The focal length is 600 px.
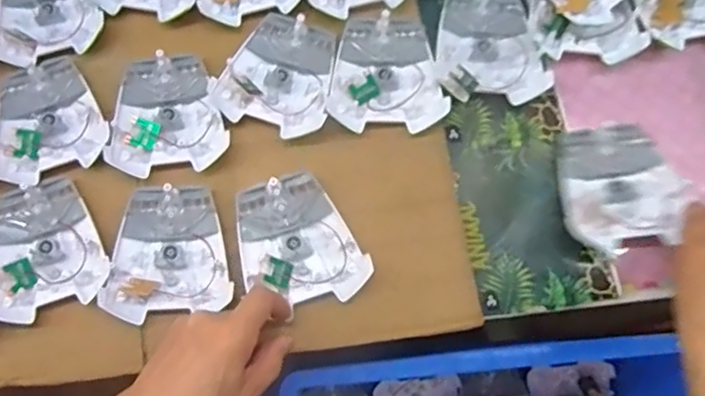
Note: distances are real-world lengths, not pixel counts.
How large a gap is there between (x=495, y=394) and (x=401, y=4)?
464mm

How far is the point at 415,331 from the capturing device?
48.8cm

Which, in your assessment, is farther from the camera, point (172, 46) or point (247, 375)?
point (172, 46)

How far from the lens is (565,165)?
528 mm

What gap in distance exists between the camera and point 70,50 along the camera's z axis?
1.677 ft

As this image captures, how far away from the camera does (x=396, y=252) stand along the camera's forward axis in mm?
502

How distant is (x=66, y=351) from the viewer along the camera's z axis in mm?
463

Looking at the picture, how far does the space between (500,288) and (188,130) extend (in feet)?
0.95

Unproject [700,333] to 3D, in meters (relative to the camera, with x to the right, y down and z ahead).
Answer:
(0.225, 0.088, 0.420)

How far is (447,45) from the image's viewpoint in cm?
53.6

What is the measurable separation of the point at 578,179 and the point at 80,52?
0.44 metres

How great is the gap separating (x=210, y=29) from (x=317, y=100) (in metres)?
0.12

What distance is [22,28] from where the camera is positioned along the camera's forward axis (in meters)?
0.52

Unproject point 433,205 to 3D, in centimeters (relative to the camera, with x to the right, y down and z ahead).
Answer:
(6.6, 0.6, 51.2)

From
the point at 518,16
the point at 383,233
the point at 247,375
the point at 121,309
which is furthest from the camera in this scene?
the point at 518,16

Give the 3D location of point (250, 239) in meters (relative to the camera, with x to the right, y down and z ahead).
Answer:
(-0.084, 0.034, 0.487)

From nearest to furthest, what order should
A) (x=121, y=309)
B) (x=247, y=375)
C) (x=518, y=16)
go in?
1. (x=247, y=375)
2. (x=121, y=309)
3. (x=518, y=16)

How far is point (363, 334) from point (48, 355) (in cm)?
25.2

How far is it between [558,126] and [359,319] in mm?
244

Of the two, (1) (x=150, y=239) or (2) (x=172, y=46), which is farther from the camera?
(2) (x=172, y=46)

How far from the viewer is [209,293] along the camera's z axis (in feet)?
1.52

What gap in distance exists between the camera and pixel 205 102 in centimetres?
51.2
